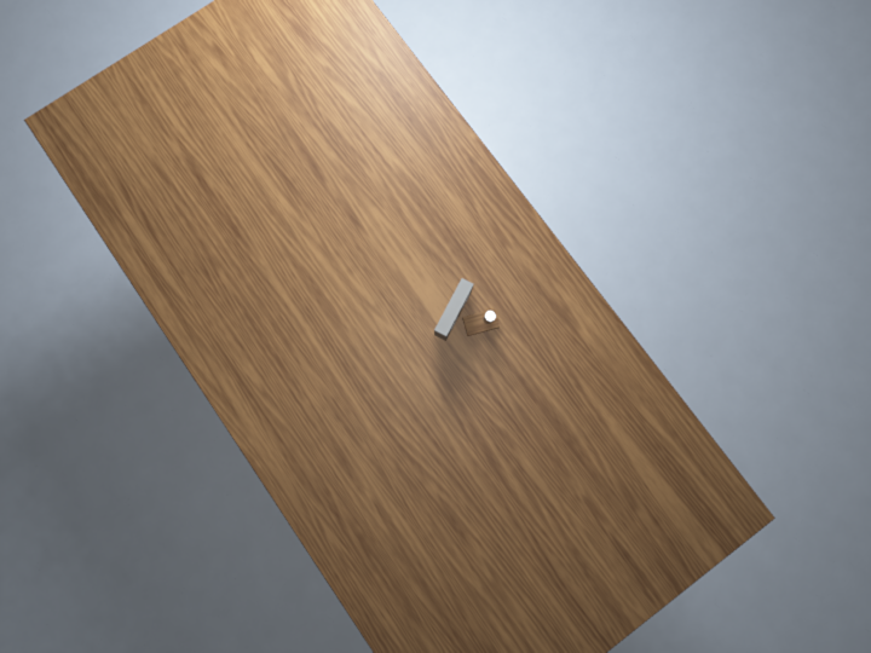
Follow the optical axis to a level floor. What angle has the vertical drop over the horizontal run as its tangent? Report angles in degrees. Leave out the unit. 82
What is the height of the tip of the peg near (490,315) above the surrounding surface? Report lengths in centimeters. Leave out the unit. 4.2
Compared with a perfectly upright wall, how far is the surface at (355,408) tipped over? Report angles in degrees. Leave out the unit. 90
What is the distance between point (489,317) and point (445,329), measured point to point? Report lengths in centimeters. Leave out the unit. 8.6
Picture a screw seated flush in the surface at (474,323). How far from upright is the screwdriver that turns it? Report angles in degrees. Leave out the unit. 0
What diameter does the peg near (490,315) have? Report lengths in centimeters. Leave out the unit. 1.8
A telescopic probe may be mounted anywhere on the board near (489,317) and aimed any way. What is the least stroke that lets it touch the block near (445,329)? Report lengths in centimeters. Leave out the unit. 0.7
